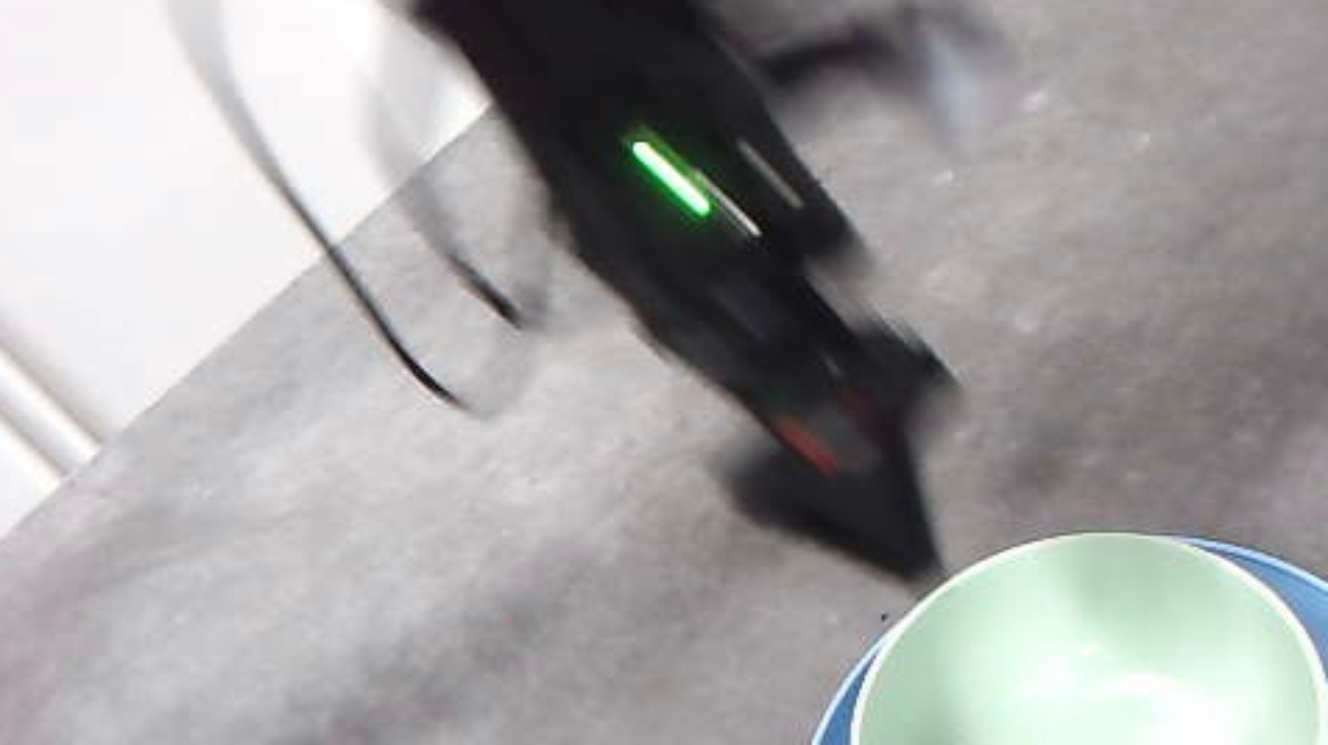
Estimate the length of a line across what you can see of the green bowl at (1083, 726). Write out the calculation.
True size ≈ 13.5 cm
Edge pixels: (852, 738), (1326, 738)
Apparent size = 1326 − 852 = 474 px
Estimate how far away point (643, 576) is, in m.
0.55
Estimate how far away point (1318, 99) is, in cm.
59.8
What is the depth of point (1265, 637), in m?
0.38
